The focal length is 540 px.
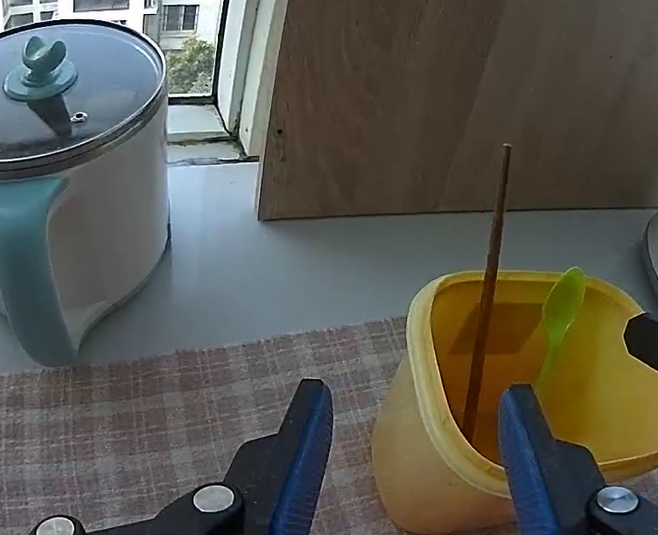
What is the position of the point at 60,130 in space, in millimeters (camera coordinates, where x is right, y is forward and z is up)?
(-148, 261, 72)

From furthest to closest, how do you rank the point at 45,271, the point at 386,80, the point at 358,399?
the point at 386,80 > the point at 358,399 > the point at 45,271

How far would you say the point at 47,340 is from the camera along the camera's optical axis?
274 millimetres

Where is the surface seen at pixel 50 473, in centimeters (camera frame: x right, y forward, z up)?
(-17.5, 28.3, -12.4)

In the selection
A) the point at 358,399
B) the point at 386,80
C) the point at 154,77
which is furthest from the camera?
the point at 386,80

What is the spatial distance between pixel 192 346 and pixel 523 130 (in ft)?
1.143

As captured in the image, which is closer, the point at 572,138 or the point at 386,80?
the point at 386,80

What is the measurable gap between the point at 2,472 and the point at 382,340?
286 mm

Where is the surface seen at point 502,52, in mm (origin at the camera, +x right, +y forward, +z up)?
(140, 406, 179)

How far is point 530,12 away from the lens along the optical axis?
1.263 ft

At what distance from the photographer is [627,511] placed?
65mm

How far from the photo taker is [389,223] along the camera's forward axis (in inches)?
19.30

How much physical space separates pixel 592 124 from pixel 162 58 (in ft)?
1.358

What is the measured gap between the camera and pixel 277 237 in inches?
17.74

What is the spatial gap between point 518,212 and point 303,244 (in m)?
0.243

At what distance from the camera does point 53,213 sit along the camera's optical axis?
252 millimetres

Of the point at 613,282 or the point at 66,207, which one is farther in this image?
the point at 613,282

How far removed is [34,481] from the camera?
10.88 inches

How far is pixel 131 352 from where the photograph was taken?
1.154 ft

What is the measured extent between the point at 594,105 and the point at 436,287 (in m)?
0.347

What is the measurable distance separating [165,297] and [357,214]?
0.618ft

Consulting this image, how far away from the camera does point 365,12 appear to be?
35.6cm

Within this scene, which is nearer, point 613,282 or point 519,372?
point 519,372
